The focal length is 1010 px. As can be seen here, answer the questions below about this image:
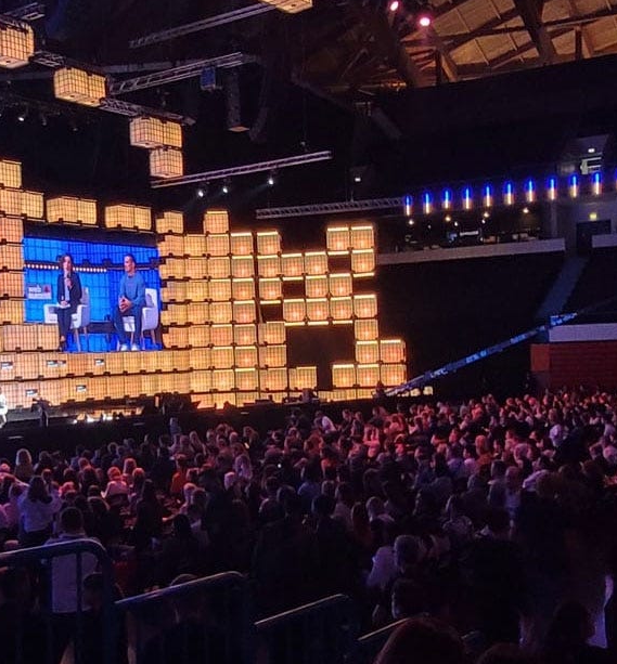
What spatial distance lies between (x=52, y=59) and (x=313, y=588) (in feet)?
40.8

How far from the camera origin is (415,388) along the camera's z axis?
25971mm

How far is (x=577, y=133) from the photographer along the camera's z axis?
27.8m

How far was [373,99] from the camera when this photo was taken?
27813 millimetres

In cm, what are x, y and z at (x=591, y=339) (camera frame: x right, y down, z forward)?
(752, 17, 2795)

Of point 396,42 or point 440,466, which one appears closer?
point 440,466

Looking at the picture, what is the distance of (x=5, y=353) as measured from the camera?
20124mm

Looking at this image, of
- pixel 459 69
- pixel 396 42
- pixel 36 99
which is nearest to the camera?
pixel 36 99

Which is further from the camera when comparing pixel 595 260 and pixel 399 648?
pixel 595 260

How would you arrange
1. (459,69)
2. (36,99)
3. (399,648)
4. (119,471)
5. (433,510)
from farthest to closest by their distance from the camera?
(459,69) > (36,99) > (119,471) > (433,510) > (399,648)

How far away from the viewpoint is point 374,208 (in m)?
26.3

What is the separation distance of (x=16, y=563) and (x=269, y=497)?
5830 mm

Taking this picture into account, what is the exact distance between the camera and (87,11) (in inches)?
725

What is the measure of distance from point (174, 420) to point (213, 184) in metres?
9.65

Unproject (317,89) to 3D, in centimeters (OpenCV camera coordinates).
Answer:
(21, -592, 2451)

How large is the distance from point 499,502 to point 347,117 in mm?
19802

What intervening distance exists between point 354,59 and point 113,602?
23.7 metres

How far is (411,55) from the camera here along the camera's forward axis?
91.9 feet

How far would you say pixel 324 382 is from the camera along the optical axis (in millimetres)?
27067

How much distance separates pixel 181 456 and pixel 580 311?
1762 cm

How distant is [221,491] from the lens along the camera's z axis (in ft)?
26.5

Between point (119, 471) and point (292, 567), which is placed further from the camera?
point (119, 471)

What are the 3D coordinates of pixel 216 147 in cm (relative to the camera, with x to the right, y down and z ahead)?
(-236, -472, 2556)
